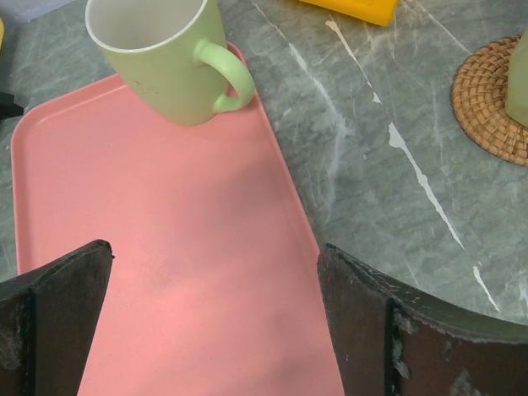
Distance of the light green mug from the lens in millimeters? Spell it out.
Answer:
Two hundred fourteen millimetres
